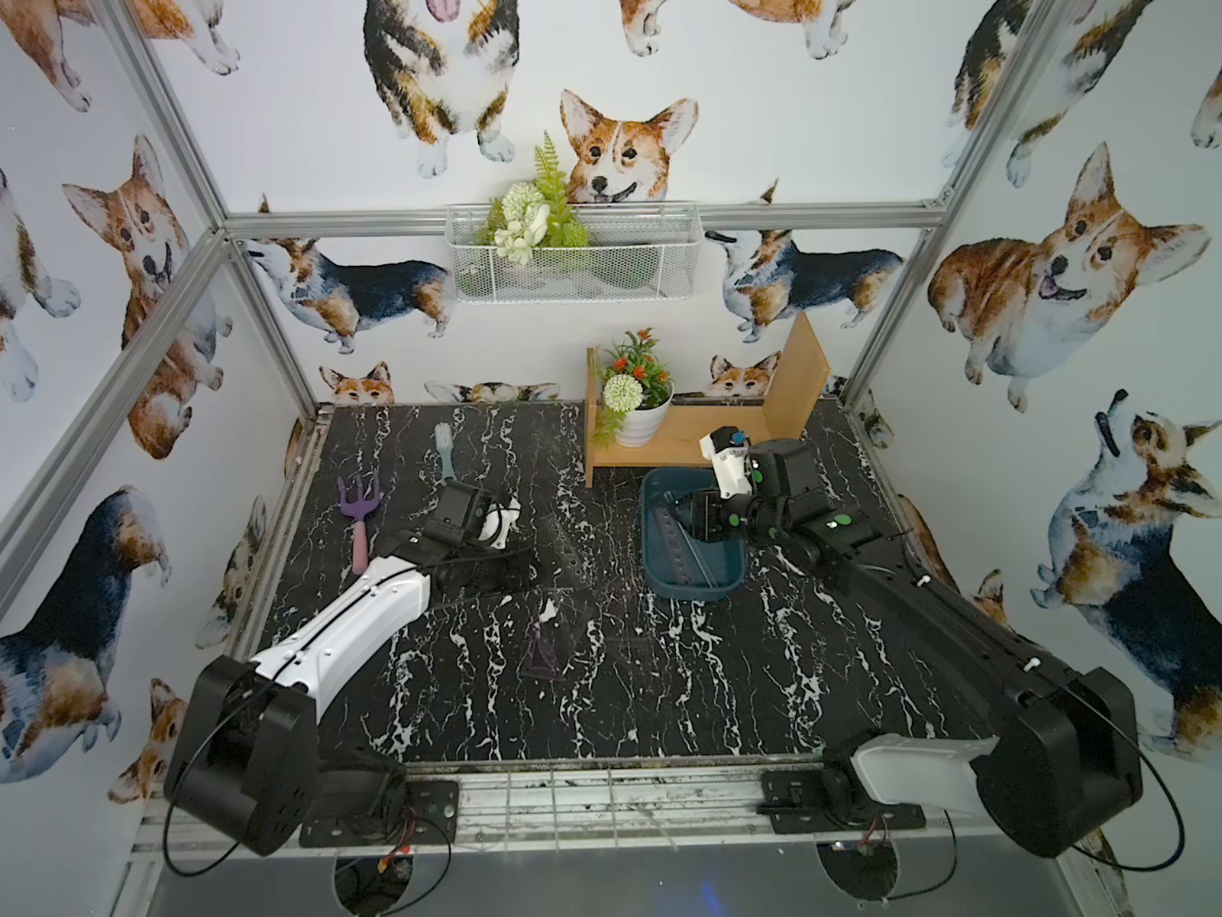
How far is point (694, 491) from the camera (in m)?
0.745
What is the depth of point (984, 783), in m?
0.462
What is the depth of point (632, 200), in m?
0.943
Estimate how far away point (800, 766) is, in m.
0.794
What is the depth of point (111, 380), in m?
0.692
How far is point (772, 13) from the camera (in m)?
0.761
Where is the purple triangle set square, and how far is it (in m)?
(540, 662), 0.885 m
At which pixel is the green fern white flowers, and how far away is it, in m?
(525, 217), 0.814 m
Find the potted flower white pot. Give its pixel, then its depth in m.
(636, 393), 0.934 m
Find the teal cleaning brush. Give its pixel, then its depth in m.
(444, 431), 1.190 m
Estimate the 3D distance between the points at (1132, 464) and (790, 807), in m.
0.592
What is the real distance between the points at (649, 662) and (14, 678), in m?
0.763
